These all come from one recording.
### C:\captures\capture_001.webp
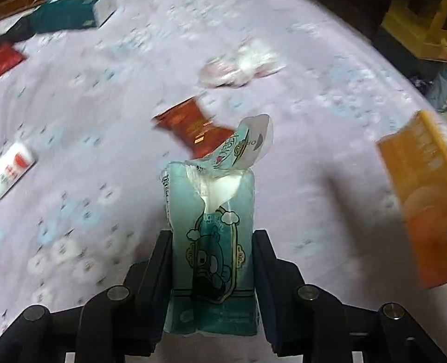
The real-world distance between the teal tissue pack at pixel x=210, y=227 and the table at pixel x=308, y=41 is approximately 0.406 meters.
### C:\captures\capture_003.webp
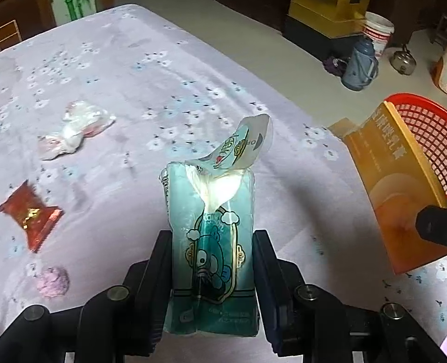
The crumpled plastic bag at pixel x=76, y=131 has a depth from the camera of 0.291 meters.
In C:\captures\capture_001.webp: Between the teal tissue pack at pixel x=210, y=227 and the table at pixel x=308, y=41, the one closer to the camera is the teal tissue pack.
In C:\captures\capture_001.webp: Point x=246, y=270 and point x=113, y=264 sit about 0.138 meters from each other.
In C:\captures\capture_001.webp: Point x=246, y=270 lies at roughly 0.107 meters from the camera.
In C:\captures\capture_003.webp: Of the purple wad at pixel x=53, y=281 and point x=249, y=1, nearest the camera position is the purple wad at pixel x=53, y=281.
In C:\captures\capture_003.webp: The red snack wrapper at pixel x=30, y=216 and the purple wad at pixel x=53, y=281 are 0.067 meters apart.
